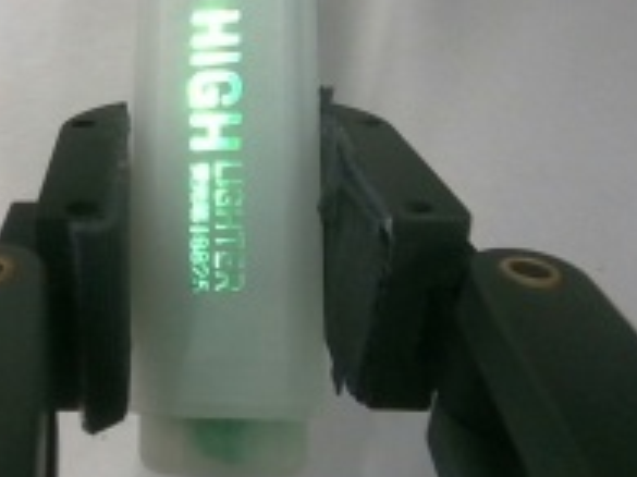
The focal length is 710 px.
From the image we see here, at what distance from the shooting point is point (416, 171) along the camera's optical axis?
80mm

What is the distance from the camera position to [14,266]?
0.06 metres

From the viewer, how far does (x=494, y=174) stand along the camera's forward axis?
143 mm

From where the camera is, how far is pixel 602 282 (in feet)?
0.45

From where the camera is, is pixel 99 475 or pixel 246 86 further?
pixel 99 475

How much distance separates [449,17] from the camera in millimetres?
154

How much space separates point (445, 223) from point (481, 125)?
79 millimetres

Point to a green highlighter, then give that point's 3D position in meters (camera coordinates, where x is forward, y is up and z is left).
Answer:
[223, 164], at (0.078, 0.008, 0.011)

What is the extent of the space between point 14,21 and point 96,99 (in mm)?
29

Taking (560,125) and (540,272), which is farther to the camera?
(560,125)

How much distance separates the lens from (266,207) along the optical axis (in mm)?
78

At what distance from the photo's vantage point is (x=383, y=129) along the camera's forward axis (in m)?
0.09

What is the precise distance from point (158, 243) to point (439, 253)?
1.14 inches

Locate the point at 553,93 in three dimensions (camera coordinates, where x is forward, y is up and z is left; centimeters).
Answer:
(15.0, 2.8, -4.4)

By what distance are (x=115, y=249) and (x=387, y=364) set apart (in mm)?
31

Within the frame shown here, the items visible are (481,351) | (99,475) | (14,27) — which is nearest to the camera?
(481,351)

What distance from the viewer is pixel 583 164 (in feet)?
0.48

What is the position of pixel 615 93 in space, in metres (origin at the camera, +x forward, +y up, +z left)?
(0.151, 0.028, -0.056)
